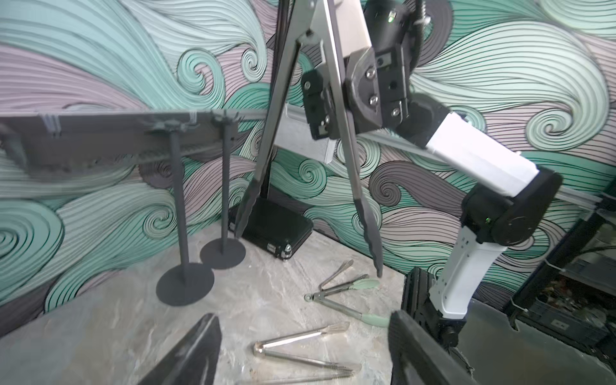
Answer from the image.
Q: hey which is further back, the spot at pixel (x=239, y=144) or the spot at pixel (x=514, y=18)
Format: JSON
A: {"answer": "spot at pixel (x=239, y=144)"}
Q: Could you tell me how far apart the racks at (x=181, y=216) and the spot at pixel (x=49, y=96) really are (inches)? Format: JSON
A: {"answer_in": 11.6}
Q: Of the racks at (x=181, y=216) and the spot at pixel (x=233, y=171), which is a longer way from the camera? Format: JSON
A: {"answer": "spot at pixel (x=233, y=171)"}
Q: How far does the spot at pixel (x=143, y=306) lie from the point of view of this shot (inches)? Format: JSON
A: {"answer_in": 20.6}
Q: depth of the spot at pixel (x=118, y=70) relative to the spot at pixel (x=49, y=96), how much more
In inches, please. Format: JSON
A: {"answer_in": 2.7}
